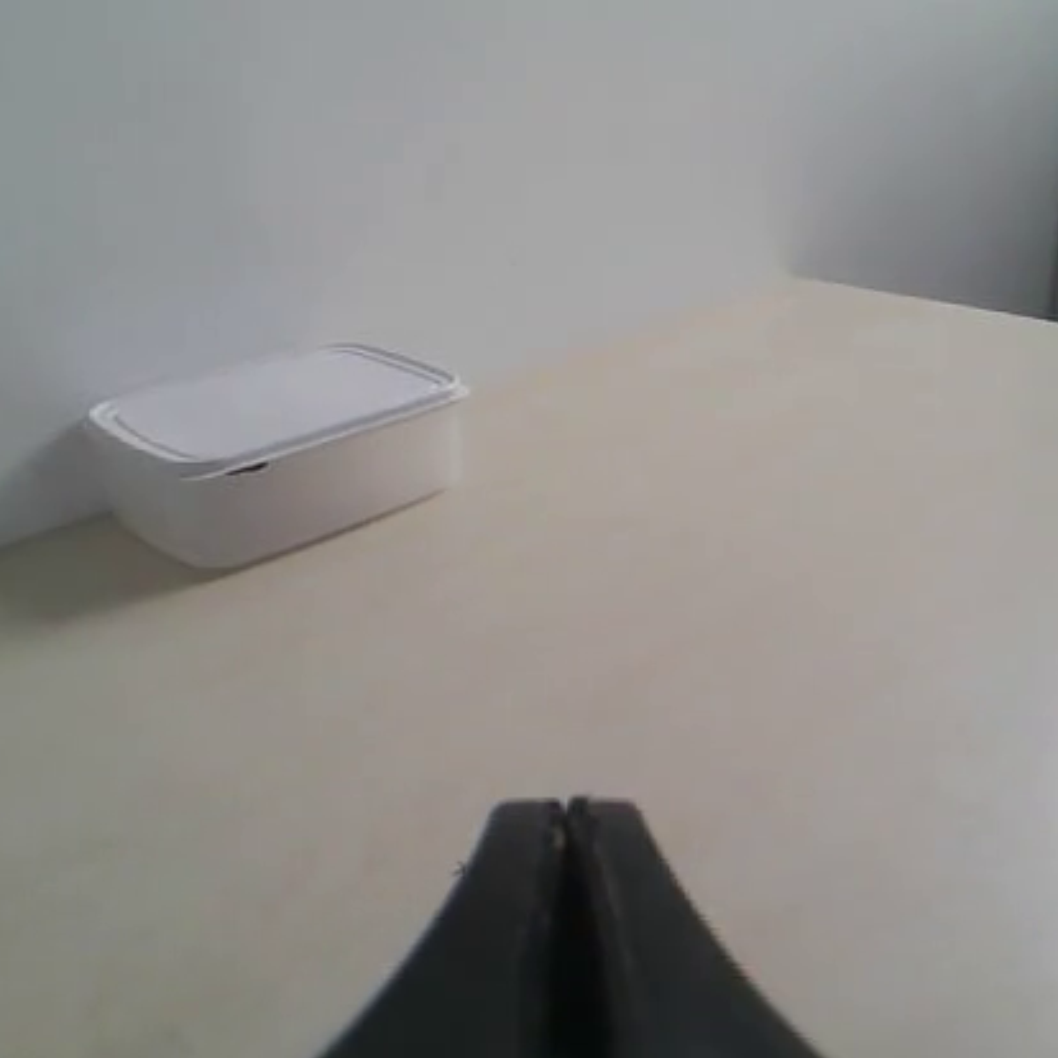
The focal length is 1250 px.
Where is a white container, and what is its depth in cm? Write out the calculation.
Location: (236, 466)
Edges: (112, 498), (456, 411)
Apparent size = sqrt((456 - 112)**2 + (498 - 411)**2) = 355 px
Physical size ~ 19.1 cm
Depth = focal length * physical size / apparent size = 1250 * 19.1 / 355 = 67.3 cm
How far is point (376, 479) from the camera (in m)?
0.68
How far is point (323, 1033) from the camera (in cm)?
37.4
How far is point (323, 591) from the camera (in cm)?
62.2
